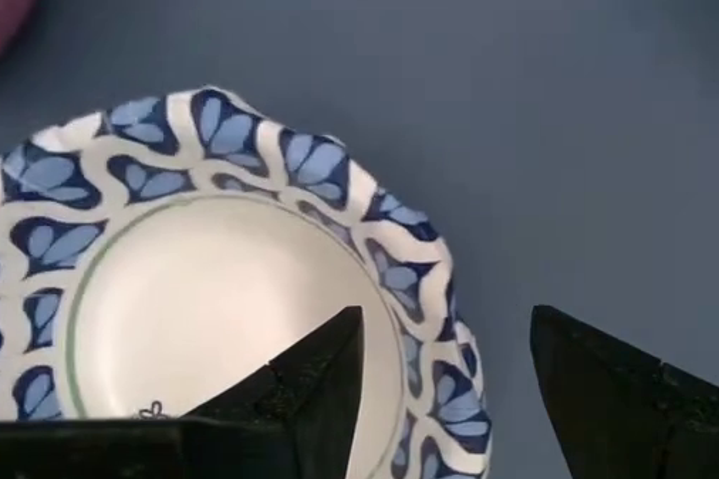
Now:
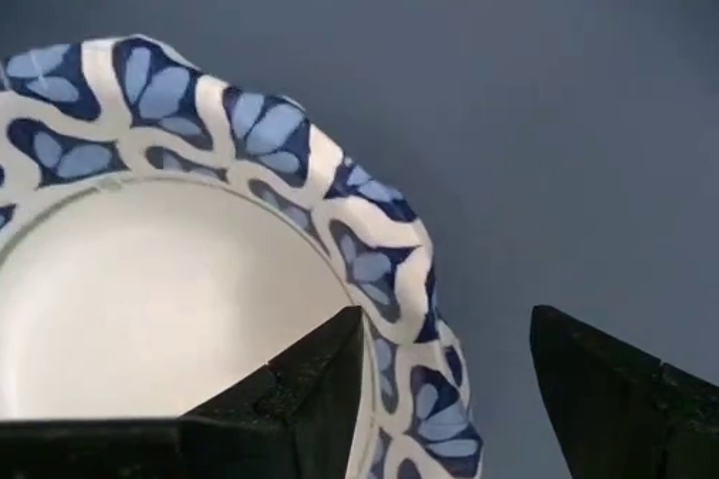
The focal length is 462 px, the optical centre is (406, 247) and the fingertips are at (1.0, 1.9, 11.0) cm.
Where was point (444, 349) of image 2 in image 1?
[461, 346]
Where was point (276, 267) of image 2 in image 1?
[321, 270]
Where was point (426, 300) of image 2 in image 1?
[446, 307]
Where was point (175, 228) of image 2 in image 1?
[236, 235]
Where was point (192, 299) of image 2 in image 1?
[253, 296]
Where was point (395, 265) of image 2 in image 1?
[420, 277]
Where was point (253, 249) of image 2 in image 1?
[301, 254]
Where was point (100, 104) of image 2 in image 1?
[179, 142]
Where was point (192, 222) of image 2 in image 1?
[250, 230]
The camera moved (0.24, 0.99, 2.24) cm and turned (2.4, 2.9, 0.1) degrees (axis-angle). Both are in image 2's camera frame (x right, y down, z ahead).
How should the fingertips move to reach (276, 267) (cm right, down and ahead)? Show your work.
In image 1: (321, 270)
Lens distortion: small
Without the rotation = (321, 270) rotated by (-2.4, -2.9, -0.1) degrees = (296, 290)
Disparity in y = 290 - 267 = 23 px
Pixels from centre = 290 - 247 = 43 px
Depth = (focal length * move down - pixels from centre * move ahead) / disparity = (462 * 0.99 - 43 * 2.24) / 23 = (457.38 - 96.32) / 23 = 361.06 / 23 = 15.7 cm
Right of the camera = (x - centre x) * depth / focal length = (276 - 406) * 15.7 / 462 = -4.4 cm
Down from the camera = (y - centre y) * depth / focal length = (267 - 247) * 15.7 / 462 = 0.7 cm
Offset = (right, down, depth) - fingertips = (-4.4, 0.7, 15.7) - (1.0, 1.9, 11.0) = (-5.4, -1.2, 4.7) cm
Would closing now pinch that exact spot? no
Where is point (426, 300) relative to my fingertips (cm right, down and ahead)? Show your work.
In image 1: (446, 307)
Lens distortion: small
Without the rotation = (446, 307) rotated by (-2.4, -2.9, -0.1) degrees = (423, 327)
Disparity in y = 327 - 300 = 27 px
Pixels from centre = 327 - 247 = 80 px
Depth = (focal length * move down - pixels from centre * move ahead) / disparity = (462 * 0.99 - 80 * 2.24) / 27 = (457.38 - 179.2) / 27 = 278.18 / 27 = 10.3 cm
Right of the camera = (x - centre x) * depth / focal length = (426 - 406) * 10.3 / 462 = 0.4 cm
Down from the camera = (y - centre y) * depth / focal length = (300 - 247) * 10.3 / 462 = 1.2 cm
Offset = (right, down, depth) - fingertips = (0.4, 1.2, 10.3) - (1.0, 1.9, 11.0) = (-0.6, -0.7, -0.7) cm
Would closing now pinch that exact spot? yes
